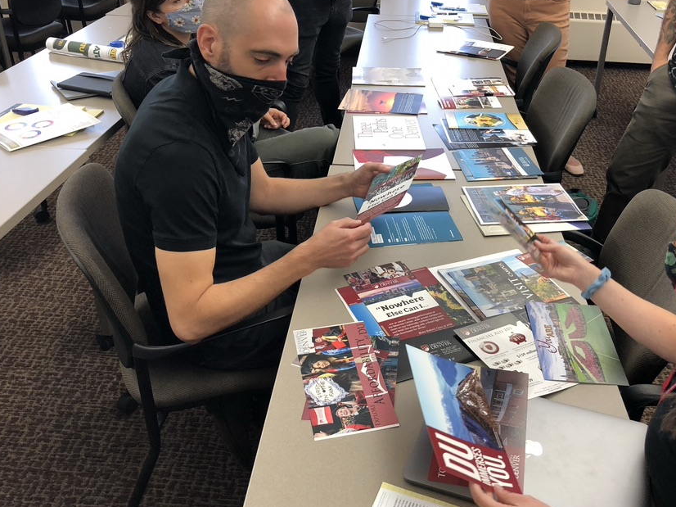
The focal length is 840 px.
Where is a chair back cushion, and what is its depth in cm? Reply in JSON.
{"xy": [102, 251], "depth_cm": 186.2}
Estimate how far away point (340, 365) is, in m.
1.579
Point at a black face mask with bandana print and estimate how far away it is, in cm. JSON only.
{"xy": [233, 98], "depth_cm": 173.4}
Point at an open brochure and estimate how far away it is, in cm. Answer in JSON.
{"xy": [473, 418], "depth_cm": 136.6}
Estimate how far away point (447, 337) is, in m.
1.665
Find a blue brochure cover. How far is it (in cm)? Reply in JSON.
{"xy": [413, 228], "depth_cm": 199.7}
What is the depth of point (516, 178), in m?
2.246
